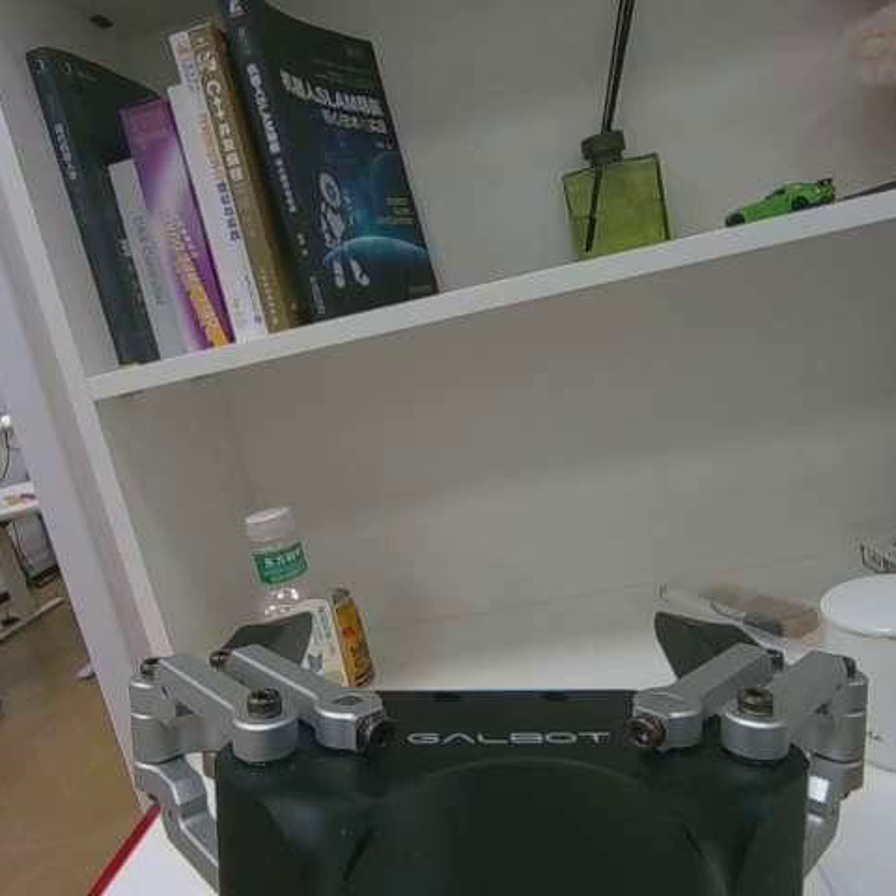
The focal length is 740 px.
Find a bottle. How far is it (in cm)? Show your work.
Position in the image: (616, 195)
Opposite edges: (566, 199), (661, 184)
Span in the image = √((661 - 566)² + (199 - 184)²) = 96 px
Real span ≈ 8.7 cm
Distance = focal length · real span / span in the image = 740 · 8.7 / 96 = 67.1 cm
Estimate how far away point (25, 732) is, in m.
2.53
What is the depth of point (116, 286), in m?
0.60
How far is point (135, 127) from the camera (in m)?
0.57
